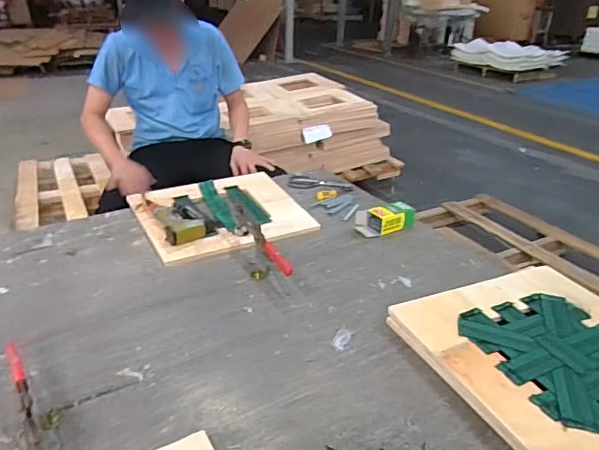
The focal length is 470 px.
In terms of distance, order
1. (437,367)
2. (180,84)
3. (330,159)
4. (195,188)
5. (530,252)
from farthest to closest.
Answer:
(330,159)
(530,252)
(180,84)
(195,188)
(437,367)

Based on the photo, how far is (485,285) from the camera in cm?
97.0

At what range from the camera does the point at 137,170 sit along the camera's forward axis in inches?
59.75

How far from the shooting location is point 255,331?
902 millimetres

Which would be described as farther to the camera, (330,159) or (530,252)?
(330,159)

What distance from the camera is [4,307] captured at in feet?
3.14

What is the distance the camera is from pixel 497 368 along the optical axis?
2.493 feet

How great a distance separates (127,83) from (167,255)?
79.9 centimetres

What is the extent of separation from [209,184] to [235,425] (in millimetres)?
882

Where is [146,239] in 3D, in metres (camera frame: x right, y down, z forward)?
(-0.390, 0.038, 1.205)

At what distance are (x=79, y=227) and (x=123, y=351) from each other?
543mm

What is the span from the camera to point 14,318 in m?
0.93

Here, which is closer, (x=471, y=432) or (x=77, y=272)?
(x=471, y=432)

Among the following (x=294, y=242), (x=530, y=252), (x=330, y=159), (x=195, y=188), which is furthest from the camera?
(x=330, y=159)

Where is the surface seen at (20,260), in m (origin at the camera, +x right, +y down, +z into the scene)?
(-0.656, 0.083, 1.111)

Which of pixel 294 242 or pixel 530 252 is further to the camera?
pixel 530 252

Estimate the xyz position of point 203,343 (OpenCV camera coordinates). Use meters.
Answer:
(-0.176, 0.218, 0.866)

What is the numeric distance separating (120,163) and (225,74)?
504mm

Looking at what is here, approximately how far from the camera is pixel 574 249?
2077 mm

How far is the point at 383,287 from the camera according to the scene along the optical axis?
1.03 metres

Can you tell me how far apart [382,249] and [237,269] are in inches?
14.25

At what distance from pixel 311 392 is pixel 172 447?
228 mm

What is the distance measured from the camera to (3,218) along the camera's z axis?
95.78 inches
